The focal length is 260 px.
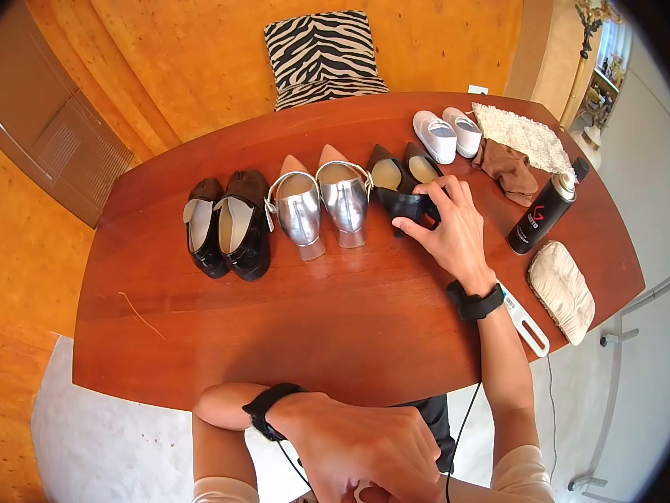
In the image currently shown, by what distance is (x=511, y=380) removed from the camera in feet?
0.822

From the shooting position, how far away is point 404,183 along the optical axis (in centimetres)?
46.7

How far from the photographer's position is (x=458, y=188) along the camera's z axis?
311 mm

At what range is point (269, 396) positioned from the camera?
20.3cm

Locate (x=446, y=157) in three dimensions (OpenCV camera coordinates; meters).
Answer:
(0.239, -0.200, 0.488)

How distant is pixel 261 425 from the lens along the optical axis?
0.599ft

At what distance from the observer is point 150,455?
2.869 ft

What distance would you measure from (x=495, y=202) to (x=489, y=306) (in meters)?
0.283

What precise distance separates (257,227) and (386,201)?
0.222 meters

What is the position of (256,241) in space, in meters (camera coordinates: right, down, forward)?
(-0.132, -0.017, 0.421)

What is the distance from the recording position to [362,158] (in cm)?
52.3

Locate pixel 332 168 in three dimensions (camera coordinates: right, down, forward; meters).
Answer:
(-0.003, -0.160, 0.481)

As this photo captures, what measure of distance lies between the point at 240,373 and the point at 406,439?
0.332 m

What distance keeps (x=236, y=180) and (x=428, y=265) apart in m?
0.408

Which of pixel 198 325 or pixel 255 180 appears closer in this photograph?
pixel 198 325

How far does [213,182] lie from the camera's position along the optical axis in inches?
20.76

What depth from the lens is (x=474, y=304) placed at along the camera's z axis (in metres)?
0.298

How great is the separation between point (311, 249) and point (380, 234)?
0.124 meters

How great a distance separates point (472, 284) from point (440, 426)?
1.152 ft
